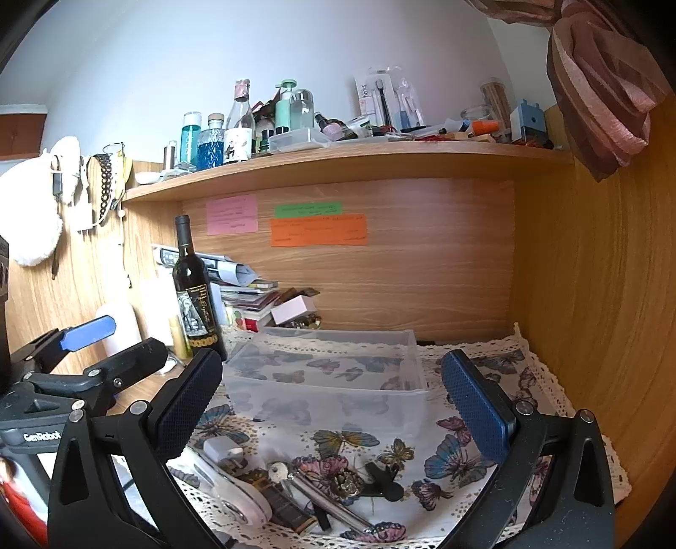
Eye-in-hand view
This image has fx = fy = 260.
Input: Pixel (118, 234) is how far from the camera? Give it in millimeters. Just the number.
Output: 393
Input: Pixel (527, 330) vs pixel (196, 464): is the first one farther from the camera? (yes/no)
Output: yes
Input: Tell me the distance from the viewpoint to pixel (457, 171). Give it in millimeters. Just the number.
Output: 368
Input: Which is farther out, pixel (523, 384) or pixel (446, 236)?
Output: pixel (446, 236)
